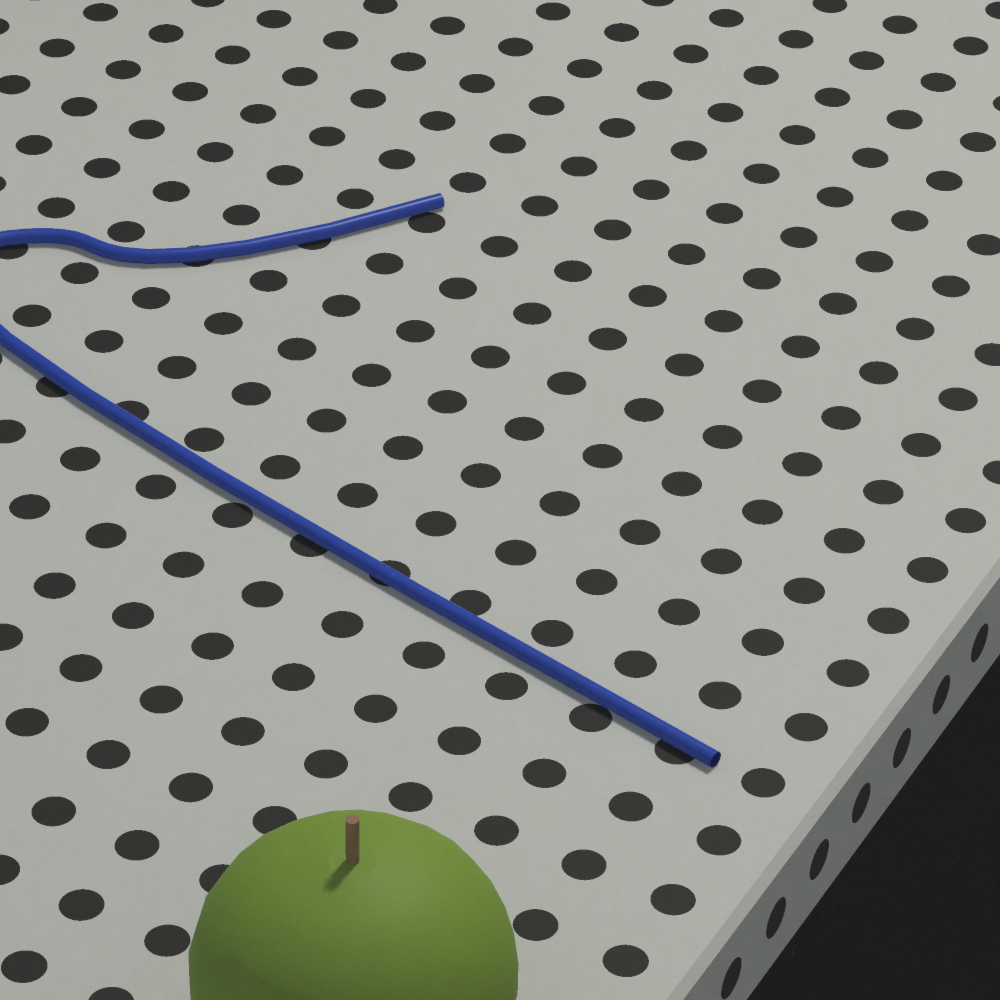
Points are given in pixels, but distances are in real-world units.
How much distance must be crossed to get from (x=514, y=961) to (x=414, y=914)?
2.8 centimetres

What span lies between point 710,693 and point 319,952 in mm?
161

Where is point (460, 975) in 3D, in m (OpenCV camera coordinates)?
(-0.007, 0.086, 0.777)

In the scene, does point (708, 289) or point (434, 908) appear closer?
point (434, 908)

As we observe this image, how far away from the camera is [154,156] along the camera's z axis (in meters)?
1.06

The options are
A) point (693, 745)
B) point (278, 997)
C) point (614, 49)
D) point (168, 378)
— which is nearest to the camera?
point (278, 997)

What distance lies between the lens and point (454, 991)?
2.544 feet

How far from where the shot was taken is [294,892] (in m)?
0.78

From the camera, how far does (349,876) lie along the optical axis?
778 millimetres

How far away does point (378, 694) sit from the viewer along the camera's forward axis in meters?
0.91

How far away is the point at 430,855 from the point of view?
2.583 feet

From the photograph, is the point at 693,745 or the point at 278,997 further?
the point at 693,745

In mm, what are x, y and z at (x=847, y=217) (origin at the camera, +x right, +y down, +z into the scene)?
(84, -69, 1047)

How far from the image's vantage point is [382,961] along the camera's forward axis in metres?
0.77

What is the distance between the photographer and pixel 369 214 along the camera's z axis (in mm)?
1038

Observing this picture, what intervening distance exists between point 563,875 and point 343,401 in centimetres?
16.4

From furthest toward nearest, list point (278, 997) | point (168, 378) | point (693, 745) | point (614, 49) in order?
point (614, 49) > point (168, 378) > point (693, 745) > point (278, 997)

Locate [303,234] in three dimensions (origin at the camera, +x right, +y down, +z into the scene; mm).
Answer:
(-47, -64, 1032)

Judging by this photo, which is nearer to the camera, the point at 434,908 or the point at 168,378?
the point at 434,908

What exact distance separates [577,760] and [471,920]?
0.11m

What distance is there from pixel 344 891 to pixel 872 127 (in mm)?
365

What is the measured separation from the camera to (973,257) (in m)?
1.03

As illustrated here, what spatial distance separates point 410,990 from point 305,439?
22.8 centimetres
